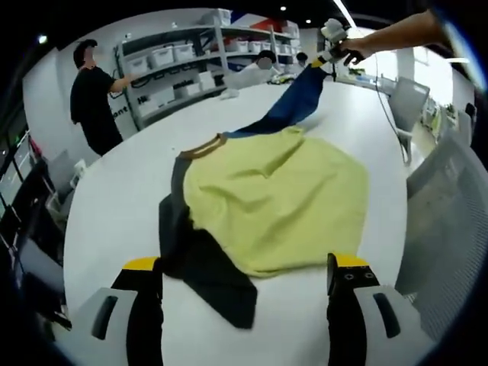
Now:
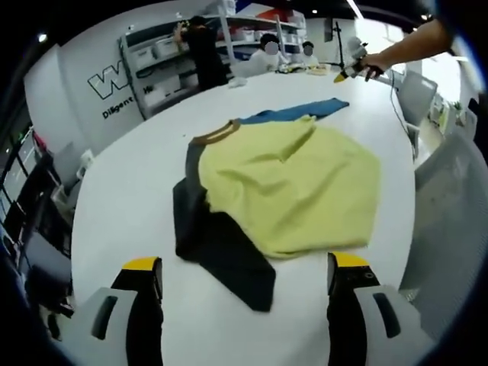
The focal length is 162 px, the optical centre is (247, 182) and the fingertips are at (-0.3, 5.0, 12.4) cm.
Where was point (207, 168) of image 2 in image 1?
[192, 184]
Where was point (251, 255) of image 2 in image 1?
[233, 272]
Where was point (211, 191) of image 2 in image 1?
[194, 208]
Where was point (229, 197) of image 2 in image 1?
[211, 214]
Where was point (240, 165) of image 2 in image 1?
[224, 181]
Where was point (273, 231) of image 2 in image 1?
[254, 249]
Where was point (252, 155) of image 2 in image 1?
[237, 171]
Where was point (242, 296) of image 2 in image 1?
[224, 313]
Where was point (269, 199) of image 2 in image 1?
[251, 216]
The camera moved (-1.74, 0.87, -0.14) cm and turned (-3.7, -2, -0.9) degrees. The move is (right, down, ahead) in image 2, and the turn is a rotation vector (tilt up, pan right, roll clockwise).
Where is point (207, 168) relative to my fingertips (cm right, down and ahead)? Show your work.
Same point in image 1: (192, 184)
Lens distortion: small
Without the rotation = (192, 184) rotated by (3.7, 2, 0.9) degrees = (198, 173)
Shift in x = 198 − 207 = -9 px, too small to triangulate
Depth by eye ≈ 29.8 cm
Right of the camera = (x − centre x) × depth ÷ focal length = (207 − 247) × 29.8 ÷ 162 = -7.4 cm
Down from the camera = (y − centre y) × depth ÷ focal length = (168 − 182) × 29.8 ÷ 162 = -2.6 cm
From the fingertips = (right, down, depth) − fingertips = (-7.4, -2.6, 29.8) − (-0.3, 5.0, 12.4) = (-7.1, -7.6, 17.4) cm
Would closing now pinch that exact spot? no
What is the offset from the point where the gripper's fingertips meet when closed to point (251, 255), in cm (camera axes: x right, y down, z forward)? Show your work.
Same point in image 1: (233, 272)
Lens distortion: too large to triangulate
Depth by eye ≈ 17.0 cm
Right of the camera ≈ 0.5 cm
Down from the camera ≈ 8.1 cm
From the fingertips = (right, down, depth) − fingertips = (0.5, 8.1, 17.0) − (-0.3, 5.0, 12.4) = (0.8, 3.1, 4.6) cm
Would closing now pinch that exact spot? no
